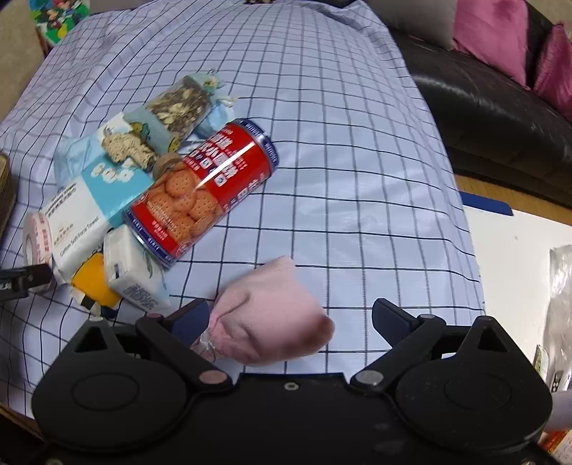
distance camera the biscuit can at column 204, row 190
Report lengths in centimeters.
about 22.9 centimeters
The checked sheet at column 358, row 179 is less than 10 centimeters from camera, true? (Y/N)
N
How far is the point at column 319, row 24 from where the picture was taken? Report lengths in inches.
about 21.1 inches
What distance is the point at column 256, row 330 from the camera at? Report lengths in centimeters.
about 17.9 centimeters
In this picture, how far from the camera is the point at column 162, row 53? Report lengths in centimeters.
about 39.2 centimeters
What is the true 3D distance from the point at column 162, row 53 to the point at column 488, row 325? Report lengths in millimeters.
about 604 millimeters
